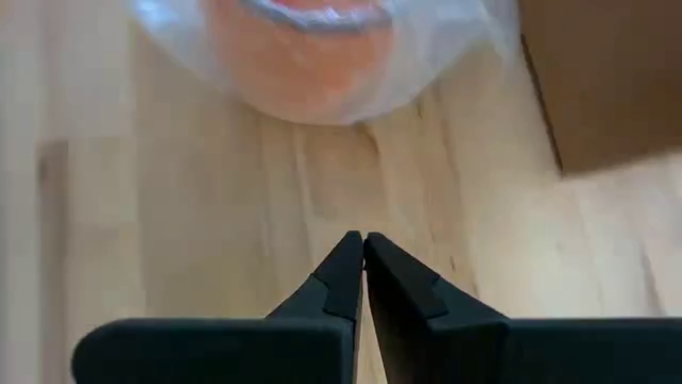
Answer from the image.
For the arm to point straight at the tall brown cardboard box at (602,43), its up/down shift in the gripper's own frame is 2.7 inches up.
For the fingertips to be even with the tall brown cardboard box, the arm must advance 5.7 inches.
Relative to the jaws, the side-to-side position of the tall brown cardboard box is 6.2 inches right.
